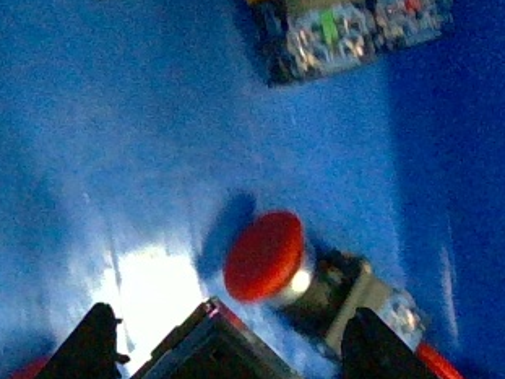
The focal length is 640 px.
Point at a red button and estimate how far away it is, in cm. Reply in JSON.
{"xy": [265, 256], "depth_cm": 23.1}
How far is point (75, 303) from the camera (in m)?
0.229
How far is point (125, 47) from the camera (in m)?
0.237
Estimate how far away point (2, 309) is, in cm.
22.0
